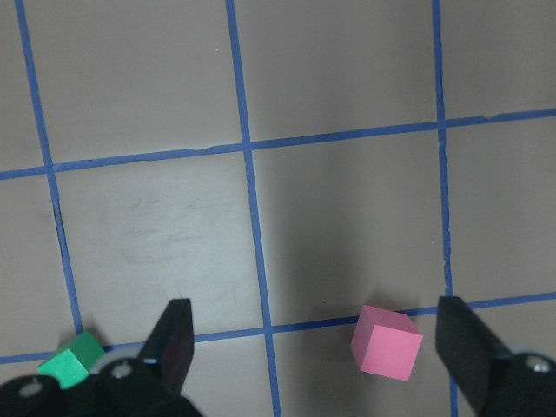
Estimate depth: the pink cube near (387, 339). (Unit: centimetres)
about 47.3 centimetres
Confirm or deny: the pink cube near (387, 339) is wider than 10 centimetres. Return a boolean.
false
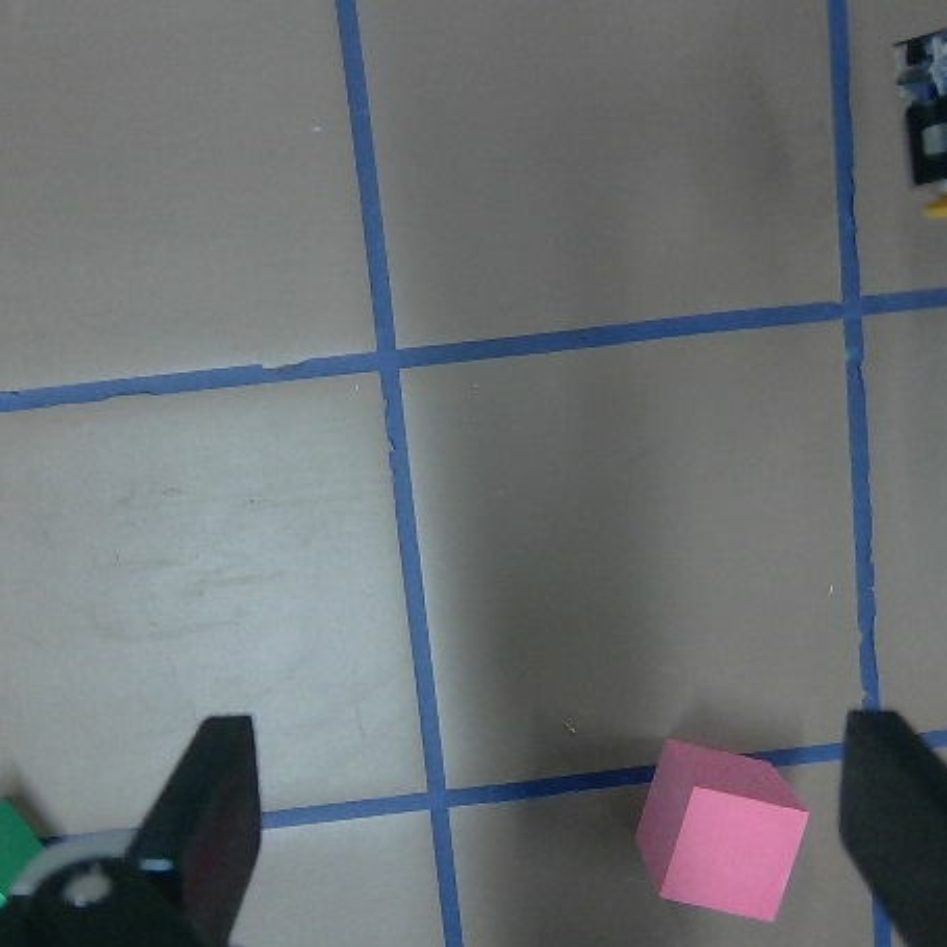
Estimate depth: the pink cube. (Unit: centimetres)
about 47.3 centimetres
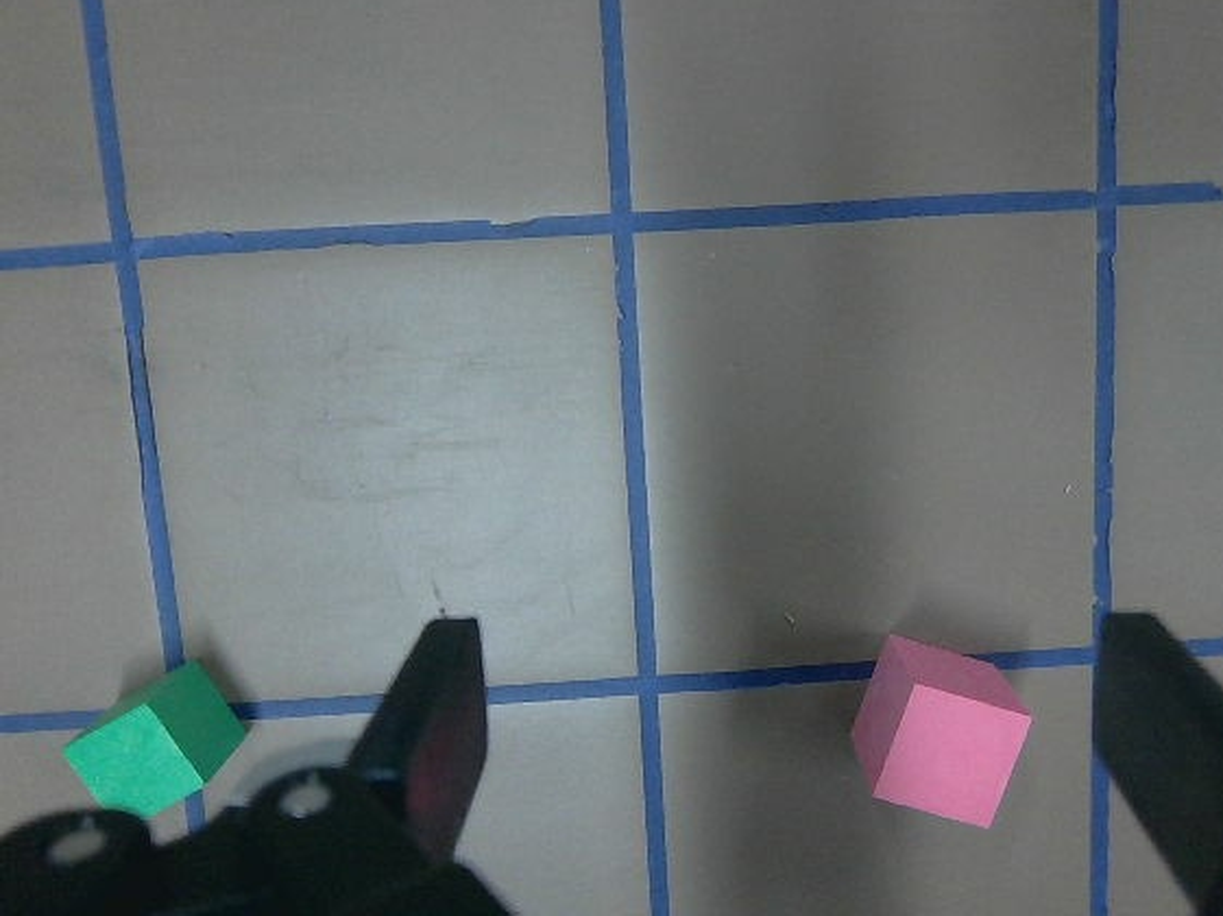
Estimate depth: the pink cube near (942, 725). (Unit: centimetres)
about 47.8 centimetres
